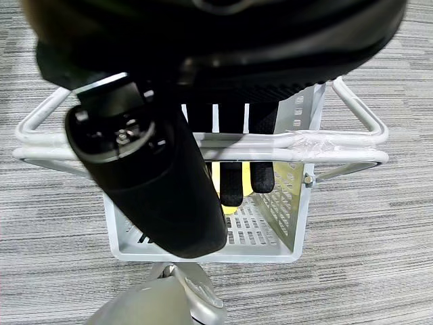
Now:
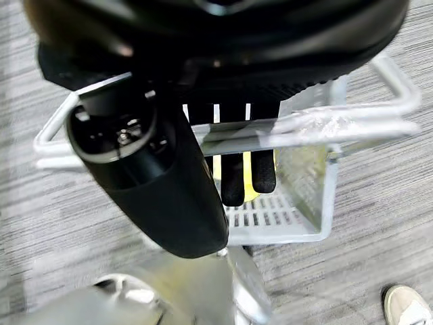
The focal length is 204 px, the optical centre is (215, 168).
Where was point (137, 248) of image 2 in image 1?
[109, 273]
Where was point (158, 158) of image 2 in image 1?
on the gripper
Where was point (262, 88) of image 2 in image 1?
on the gripper
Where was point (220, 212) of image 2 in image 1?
on the gripper
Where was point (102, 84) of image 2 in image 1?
moved
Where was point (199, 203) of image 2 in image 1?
on the gripper
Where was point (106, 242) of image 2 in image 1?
[78, 257]
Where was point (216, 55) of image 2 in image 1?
on the gripper
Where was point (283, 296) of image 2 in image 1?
out of view
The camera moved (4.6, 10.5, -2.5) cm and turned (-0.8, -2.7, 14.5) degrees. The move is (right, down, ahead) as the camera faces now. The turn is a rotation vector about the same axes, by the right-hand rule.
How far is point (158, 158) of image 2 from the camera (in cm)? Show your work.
In image 1: it moves with the camera, so can't triangulate
Estimated depth ≈ 4.9 cm
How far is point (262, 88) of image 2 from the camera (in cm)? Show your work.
In image 1: it moves with the camera, so can't triangulate
Estimated depth ≈ 6.3 cm
